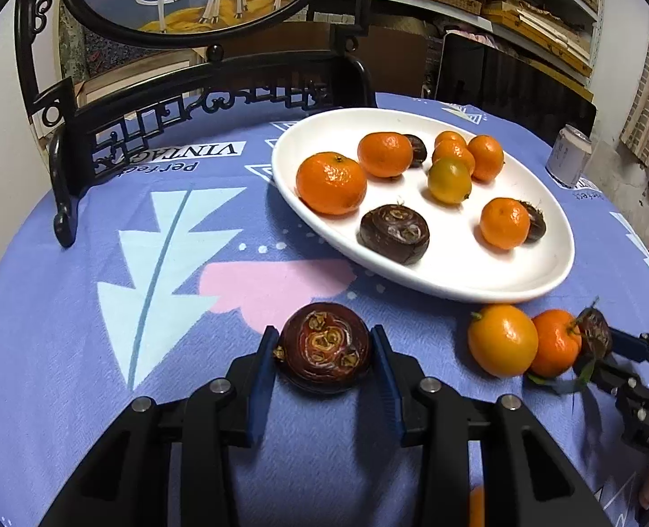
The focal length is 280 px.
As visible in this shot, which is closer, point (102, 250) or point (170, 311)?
point (170, 311)

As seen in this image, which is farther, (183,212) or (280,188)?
(183,212)

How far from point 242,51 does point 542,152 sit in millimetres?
984

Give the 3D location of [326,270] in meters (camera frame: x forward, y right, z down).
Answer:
(0.162, 0.001, 0.004)

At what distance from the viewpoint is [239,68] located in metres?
0.228

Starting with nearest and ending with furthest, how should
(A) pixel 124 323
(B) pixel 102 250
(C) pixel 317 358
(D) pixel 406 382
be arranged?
(D) pixel 406 382 → (C) pixel 317 358 → (A) pixel 124 323 → (B) pixel 102 250

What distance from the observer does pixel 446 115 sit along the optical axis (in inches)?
15.63

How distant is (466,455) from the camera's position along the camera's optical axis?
1.87 inches

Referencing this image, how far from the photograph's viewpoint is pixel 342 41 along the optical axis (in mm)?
265

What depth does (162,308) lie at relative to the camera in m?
0.136

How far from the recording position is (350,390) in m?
0.117

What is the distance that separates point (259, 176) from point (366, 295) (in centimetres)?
14.1

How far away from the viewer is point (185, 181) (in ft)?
0.712

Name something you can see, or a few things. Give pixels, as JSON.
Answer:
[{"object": "dark water chestnut", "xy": [326, 352]}, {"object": "blue-clothed desk", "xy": [83, 375]}]

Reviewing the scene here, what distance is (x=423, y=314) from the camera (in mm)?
146

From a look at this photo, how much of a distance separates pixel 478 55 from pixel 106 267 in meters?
2.617

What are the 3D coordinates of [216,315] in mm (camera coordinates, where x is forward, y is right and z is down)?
(137, -57, 28)

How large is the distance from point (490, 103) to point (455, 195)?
7.732ft
